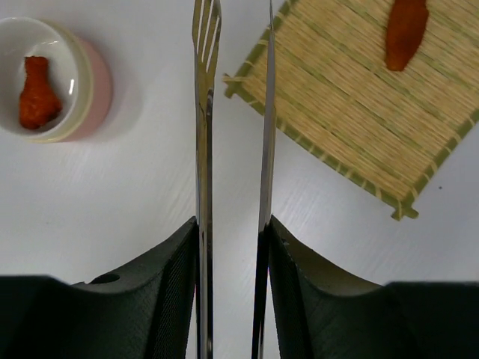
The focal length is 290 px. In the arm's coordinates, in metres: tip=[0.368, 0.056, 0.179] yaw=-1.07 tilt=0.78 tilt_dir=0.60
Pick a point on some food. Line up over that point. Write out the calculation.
Food: at (40, 106)
Where the gripper would land: (248, 185)
Offset right in the picture: about -0.200 m
Offset up in the picture: about 0.078 m
Picture right, in the arm's axes = (cos(yaw), sin(yaw)) = (cos(-1.07), sin(-1.07)) = (0.480, -0.877)
Picture up, in the arm's axes = (-sin(yaw), cos(yaw)) = (0.877, 0.480)
Move = offset right * picture right + offset up * picture up = -0.200 * (0.480, -0.877) + 0.078 * (0.877, 0.480) = (-0.028, 0.213) m
New position = tip + move = (0.368, 0.056) + (-0.028, 0.213) = (0.340, 0.269) m
Distance to move = sqrt((-0.028)^2 + 0.213^2) = 0.215 m
Already lined up (within 0.02 m)? 0.215 >= 0.02, so no
